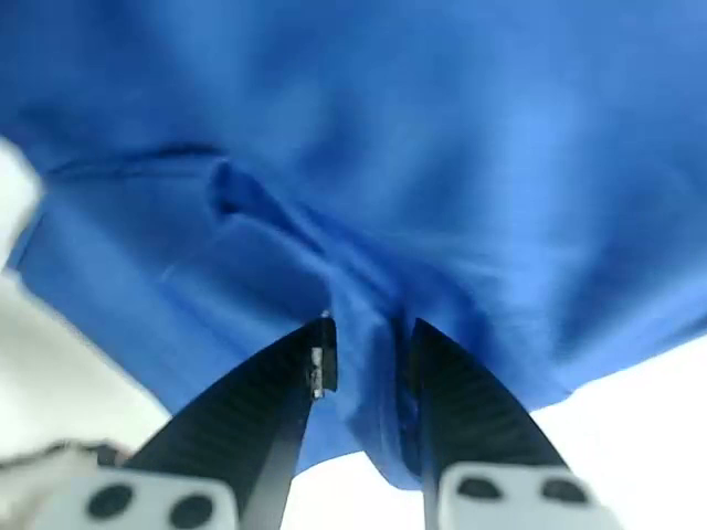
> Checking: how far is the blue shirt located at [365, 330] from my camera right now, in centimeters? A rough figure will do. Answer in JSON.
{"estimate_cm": 13}
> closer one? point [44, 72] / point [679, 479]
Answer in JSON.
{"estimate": "point [44, 72]"}
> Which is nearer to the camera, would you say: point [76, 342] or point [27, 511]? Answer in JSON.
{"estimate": "point [76, 342]"}
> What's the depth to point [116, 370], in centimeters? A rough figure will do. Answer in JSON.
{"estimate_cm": 16}
